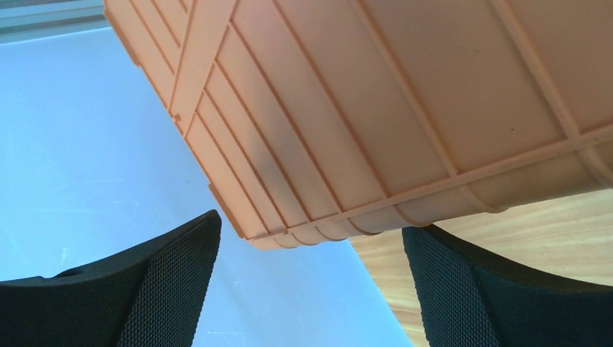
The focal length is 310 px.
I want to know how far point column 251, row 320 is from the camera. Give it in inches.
about 12.5 in
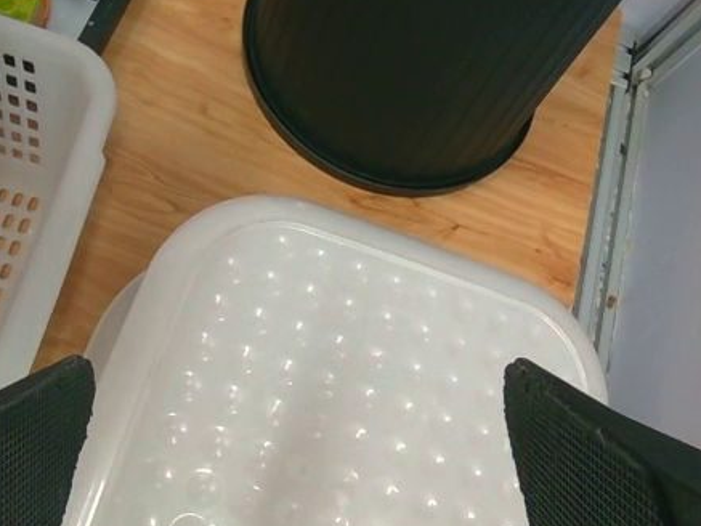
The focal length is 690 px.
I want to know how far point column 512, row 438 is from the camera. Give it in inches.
about 5.6 in
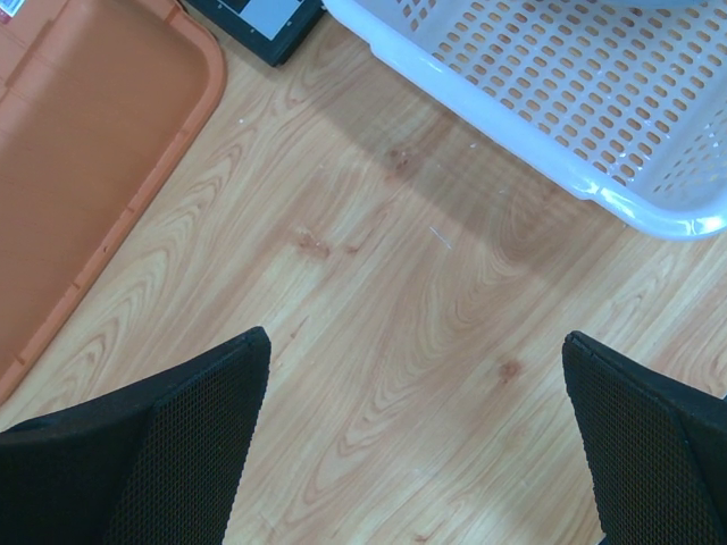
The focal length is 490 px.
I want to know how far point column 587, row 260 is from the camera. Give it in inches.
about 12.7 in
